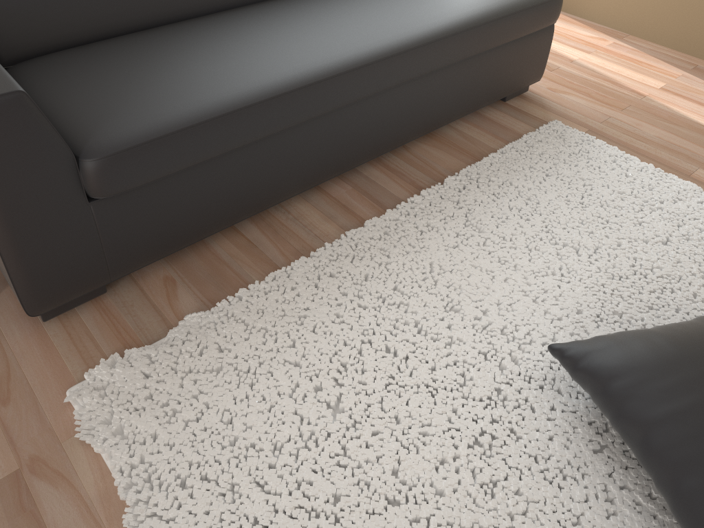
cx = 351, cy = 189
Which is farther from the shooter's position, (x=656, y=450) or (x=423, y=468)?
(x=423, y=468)

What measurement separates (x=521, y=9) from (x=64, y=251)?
176 cm

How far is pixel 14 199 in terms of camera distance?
132cm

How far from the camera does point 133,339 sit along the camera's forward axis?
5.05ft

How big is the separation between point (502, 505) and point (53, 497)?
90 cm

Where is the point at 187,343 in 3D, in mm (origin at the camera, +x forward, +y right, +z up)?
(1493, -406, -380)

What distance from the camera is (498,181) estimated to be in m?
2.10

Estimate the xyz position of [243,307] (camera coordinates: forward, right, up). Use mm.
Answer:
(1592, -287, -312)

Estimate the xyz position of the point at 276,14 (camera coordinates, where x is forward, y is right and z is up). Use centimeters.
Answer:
(207, -26, 60)

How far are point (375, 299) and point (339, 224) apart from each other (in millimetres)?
368

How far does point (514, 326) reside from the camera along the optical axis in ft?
5.19

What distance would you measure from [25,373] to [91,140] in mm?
581

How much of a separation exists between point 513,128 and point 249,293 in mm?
1360

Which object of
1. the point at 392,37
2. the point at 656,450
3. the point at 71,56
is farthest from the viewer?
the point at 392,37

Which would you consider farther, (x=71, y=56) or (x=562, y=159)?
(x=562, y=159)

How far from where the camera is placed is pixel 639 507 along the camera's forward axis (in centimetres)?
121

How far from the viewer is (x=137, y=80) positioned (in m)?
1.65

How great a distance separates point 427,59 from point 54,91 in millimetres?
1131

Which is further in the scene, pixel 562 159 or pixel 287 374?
pixel 562 159

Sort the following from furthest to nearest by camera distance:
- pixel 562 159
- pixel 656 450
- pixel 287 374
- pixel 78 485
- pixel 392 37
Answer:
pixel 562 159 > pixel 392 37 > pixel 287 374 > pixel 78 485 > pixel 656 450

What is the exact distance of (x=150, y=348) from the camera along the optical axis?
1493 mm

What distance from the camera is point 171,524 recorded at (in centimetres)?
115

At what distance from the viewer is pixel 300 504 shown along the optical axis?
1.19m
